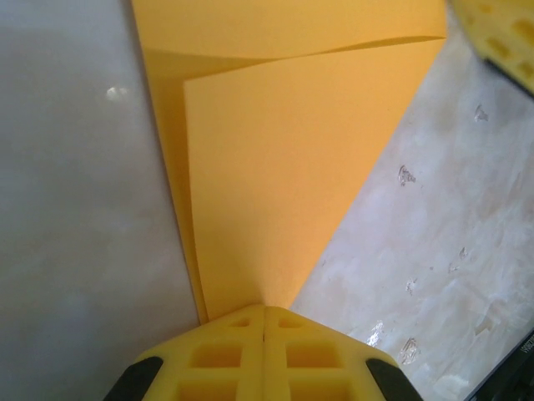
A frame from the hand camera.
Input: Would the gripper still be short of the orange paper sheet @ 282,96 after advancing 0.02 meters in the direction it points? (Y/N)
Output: N.
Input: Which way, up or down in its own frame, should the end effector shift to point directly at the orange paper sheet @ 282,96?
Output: Up.
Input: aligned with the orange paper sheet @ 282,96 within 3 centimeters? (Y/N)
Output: N.
